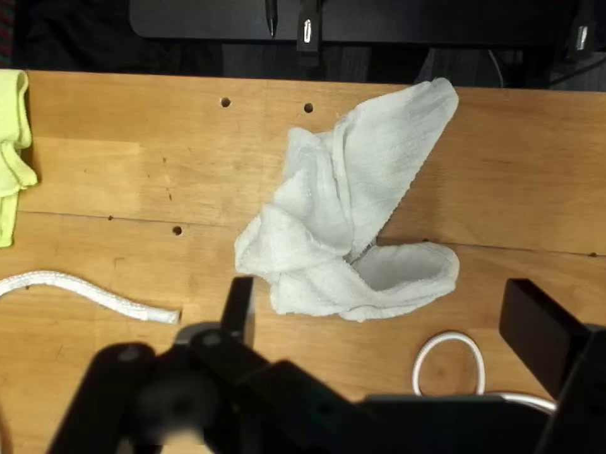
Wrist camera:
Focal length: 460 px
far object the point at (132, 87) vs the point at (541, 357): point at (132, 87)
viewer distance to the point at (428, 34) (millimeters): 431
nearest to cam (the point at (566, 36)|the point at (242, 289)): point at (242, 289)
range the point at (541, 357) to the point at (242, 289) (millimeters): 91
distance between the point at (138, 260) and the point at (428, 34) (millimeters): 351
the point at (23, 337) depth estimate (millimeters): 471
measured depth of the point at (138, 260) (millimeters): 459
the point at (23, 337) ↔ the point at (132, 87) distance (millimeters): 280
